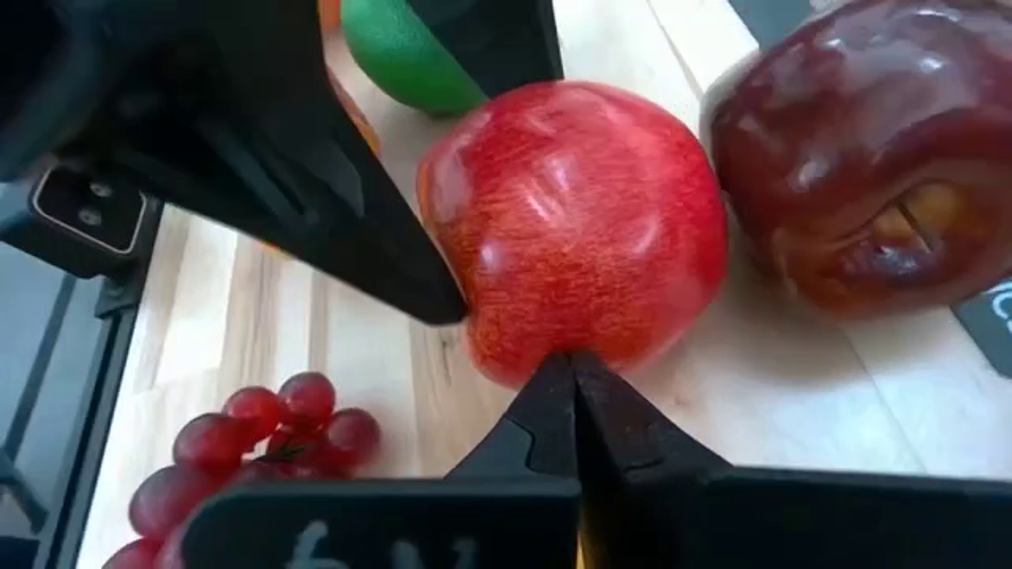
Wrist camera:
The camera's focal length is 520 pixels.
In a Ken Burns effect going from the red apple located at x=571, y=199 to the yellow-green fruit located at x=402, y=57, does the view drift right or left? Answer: left
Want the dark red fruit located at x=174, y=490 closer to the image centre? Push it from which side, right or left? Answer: left
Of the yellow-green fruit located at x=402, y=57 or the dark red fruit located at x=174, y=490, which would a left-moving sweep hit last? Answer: the dark red fruit
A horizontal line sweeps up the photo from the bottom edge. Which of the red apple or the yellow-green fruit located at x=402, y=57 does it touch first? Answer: the red apple
